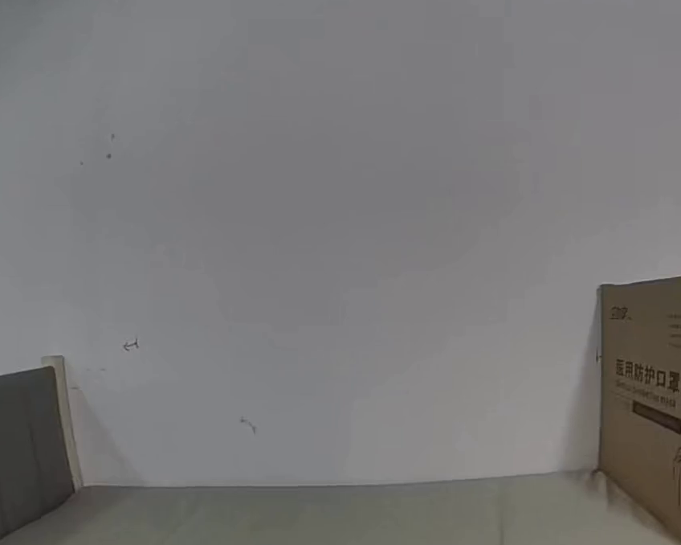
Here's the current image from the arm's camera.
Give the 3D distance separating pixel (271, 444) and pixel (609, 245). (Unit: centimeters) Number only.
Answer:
102.6
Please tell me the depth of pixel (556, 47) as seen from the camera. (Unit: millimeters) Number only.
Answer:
1124
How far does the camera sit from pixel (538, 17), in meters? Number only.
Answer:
1.142
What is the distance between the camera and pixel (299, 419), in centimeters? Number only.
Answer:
111.5
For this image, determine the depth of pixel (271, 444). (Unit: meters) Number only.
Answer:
1.117
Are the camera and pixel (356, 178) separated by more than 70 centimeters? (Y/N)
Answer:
Y
